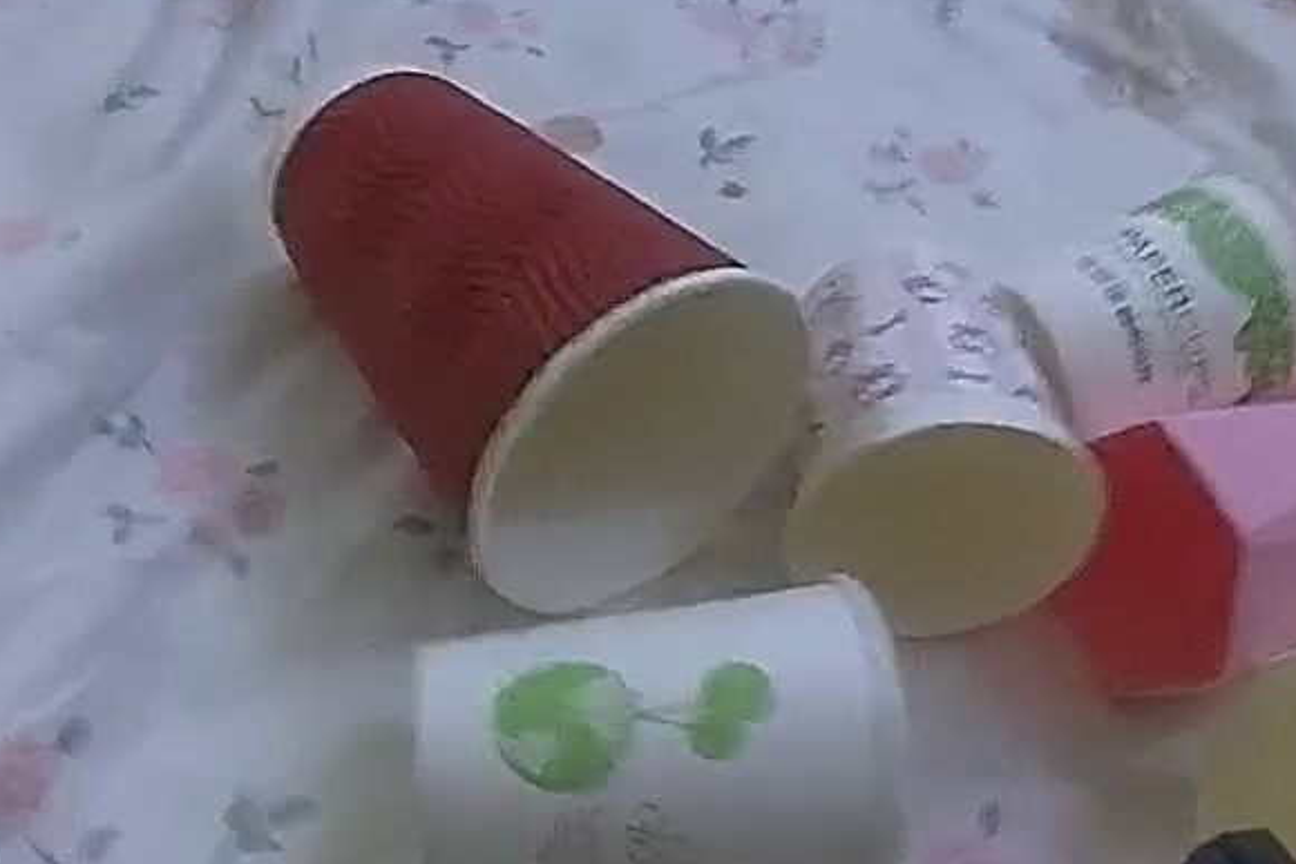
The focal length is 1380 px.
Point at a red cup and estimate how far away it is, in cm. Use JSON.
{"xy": [591, 385], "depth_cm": 25.9}
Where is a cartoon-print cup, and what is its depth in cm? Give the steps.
Position in the image: (702, 766)
Opposite edges: (416, 760), (906, 760)
Apparent size = 906 − 416 = 490 px
Physical size ≈ 8.2 cm
Distance = focal length × physical size / apparent size = 1380 × 8.2 / 490 = 23.1 cm
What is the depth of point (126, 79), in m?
0.39
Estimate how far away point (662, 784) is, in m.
0.22
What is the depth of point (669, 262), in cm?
26.4
